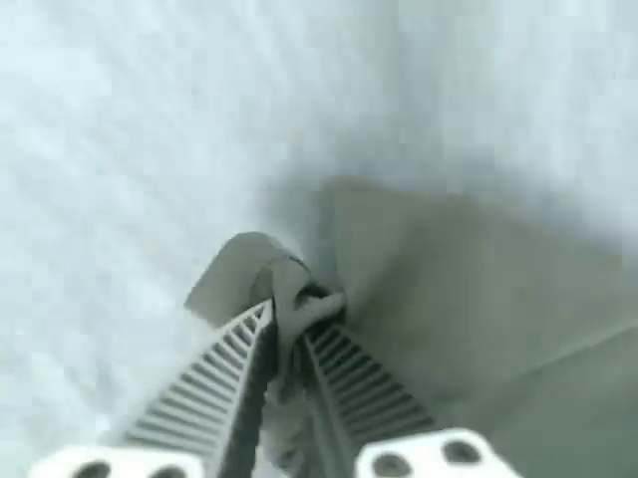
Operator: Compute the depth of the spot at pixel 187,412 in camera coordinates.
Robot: 9 centimeters.
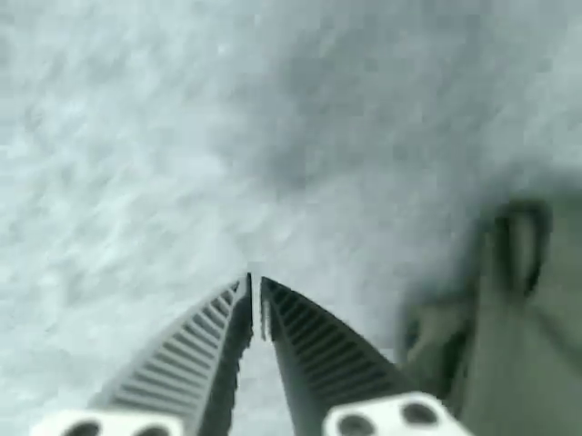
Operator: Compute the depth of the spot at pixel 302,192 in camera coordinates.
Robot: 16 centimeters.
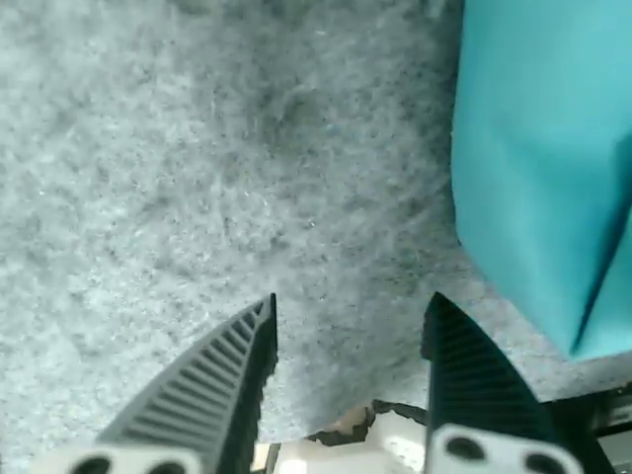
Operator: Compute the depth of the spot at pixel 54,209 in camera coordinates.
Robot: 15 centimeters.
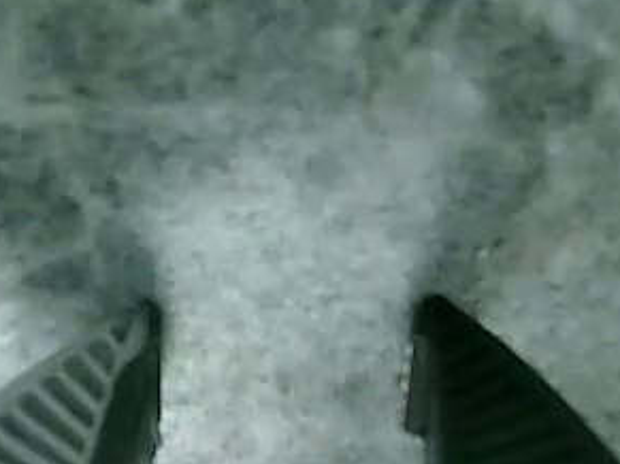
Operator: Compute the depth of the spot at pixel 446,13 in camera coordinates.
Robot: 11 centimeters.
